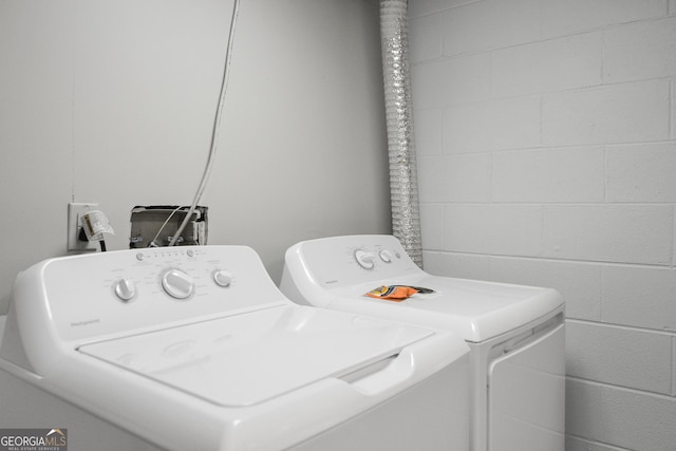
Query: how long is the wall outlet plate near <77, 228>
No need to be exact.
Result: About 0.1 m.
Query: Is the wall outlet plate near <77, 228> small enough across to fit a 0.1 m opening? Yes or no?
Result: Yes.
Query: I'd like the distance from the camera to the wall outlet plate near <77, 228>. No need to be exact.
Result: About 1.7 m.
